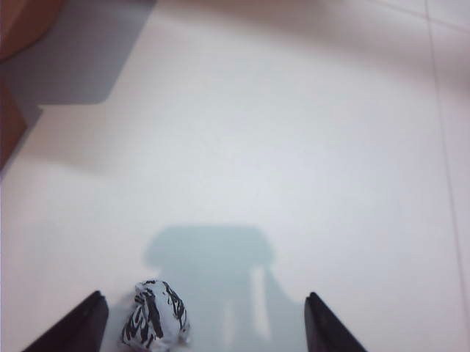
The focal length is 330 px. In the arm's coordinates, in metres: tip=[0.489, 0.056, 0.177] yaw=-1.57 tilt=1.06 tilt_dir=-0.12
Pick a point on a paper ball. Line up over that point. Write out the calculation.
Paper ball: pixel (155, 316)
Where the gripper would land: (181, 330)
Error right in the picture ~ -0.017 m
Error up in the picture ~ 0.007 m
Picture right, in the arm's axes = (cos(yaw), sin(yaw)) = (cos(-1.57), sin(-1.57)) = (0.001, -1.000)
Picture up, in the arm's axes = (-sin(yaw), cos(yaw)) = (1.000, 0.001)
Move = error right * picture right + error up * picture up = -0.017 * (0.001, -1.000) + 0.007 * (1.000, 0.001) = (0.007, 0.017) m
Target = tip + move = (0.489, 0.056) + (0.007, 0.017) = (0.496, 0.073) m
Length of the move = sqrt(0.007**2 + 0.017**2) = 0.018 m
Lined up before the move (within 0.02 m)? 0.018 < 0.02, so yes
